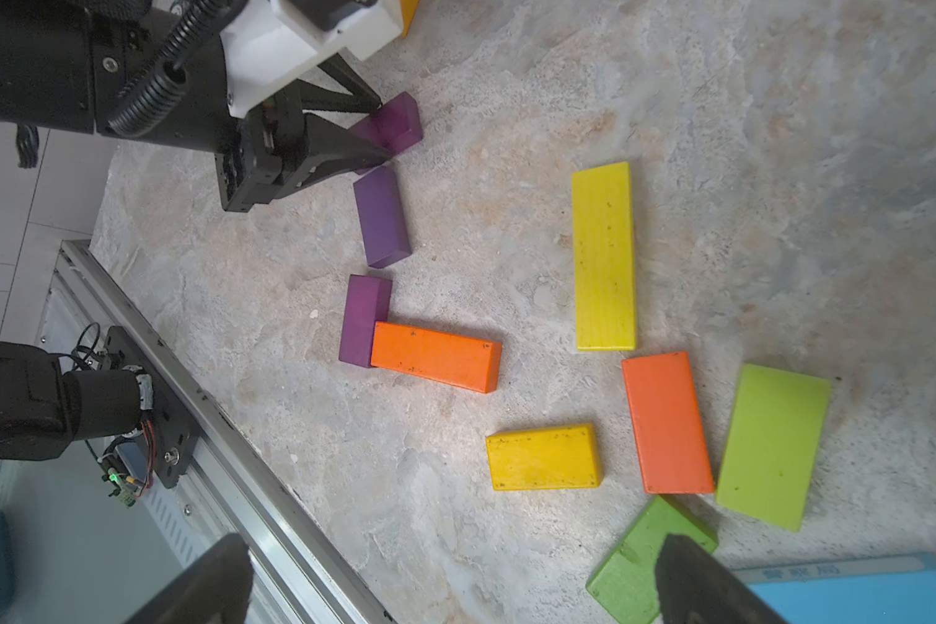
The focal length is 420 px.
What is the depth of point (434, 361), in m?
0.266
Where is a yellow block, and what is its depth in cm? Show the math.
Position in the image: (601, 187)
Endpoints: (601, 167), (606, 350)
Size in the image = sqrt((606 - 601)**2 + (350 - 167)**2) = 183 px
True size ~ 9.0 cm
Depth = focal length * true size / size in the image = 420 * 9.0 / 183 = 20.7 cm
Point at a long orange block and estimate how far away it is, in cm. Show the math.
Position in the image: (444, 358)
Endpoints: (431, 379), (440, 332)
Size in the image = sqrt((440 - 431)**2 + (379 - 332)**2) = 48 px
True size ~ 2.9 cm
Depth = focal length * true size / size in the image = 420 * 2.9 / 48 = 25.4 cm
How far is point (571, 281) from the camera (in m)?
0.241
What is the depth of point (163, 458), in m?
0.419
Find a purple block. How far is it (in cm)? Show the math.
Position in the image: (378, 195)
Endpoints: (371, 171), (391, 264)
Size in the image = sqrt((391 - 371)**2 + (264 - 171)**2) = 95 px
True size ~ 6.5 cm
Depth = focal length * true size / size in the image = 420 * 6.5 / 95 = 28.7 cm
